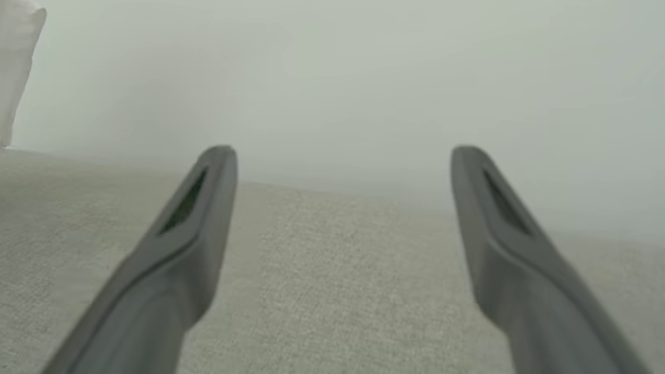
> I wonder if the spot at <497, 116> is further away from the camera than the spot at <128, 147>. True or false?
False.
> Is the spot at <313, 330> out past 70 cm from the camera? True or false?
False.
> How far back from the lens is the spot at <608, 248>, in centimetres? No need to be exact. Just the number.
36
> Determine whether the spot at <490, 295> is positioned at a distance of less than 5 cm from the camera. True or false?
False.
